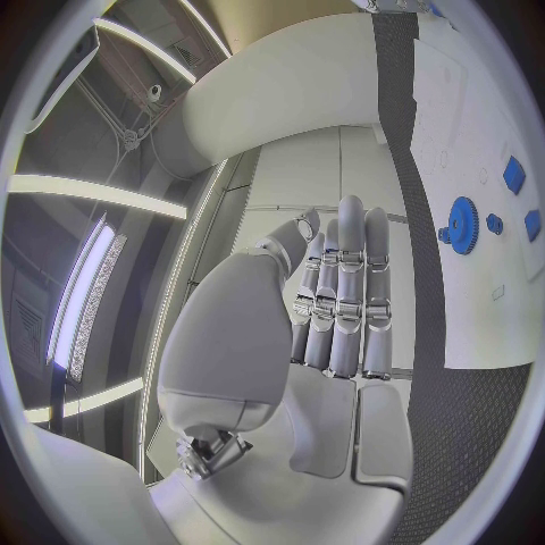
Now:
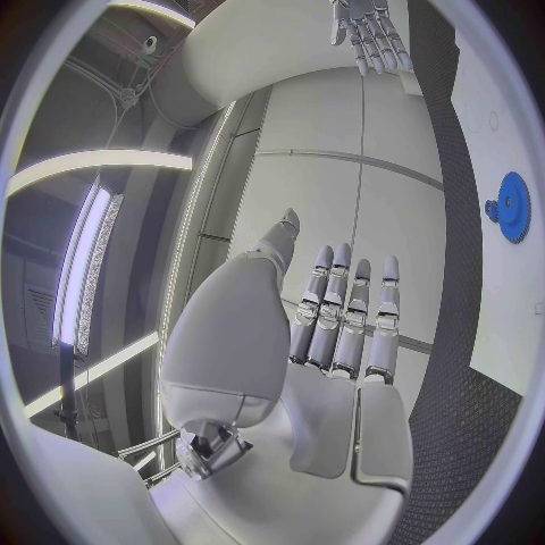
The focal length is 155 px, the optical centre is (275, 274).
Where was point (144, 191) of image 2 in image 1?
[138, 233]
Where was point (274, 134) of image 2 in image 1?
[262, 191]
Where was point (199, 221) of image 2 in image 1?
[189, 269]
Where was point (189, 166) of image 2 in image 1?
[182, 215]
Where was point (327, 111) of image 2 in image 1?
[310, 169]
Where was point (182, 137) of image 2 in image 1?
[177, 188]
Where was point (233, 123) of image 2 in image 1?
[225, 178]
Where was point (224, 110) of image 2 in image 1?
[217, 166]
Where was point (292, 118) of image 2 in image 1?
[278, 176]
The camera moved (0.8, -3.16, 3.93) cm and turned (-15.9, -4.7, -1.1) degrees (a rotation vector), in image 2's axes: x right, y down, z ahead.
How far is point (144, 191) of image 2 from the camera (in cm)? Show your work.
Same point in image 1: (138, 233)
Lens distortion: too large to triangulate
Estimated depth ~ 120.8 cm
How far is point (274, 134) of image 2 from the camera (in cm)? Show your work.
Same point in image 1: (262, 191)
Lens distortion: too large to triangulate
Estimated depth ~ 118.3 cm
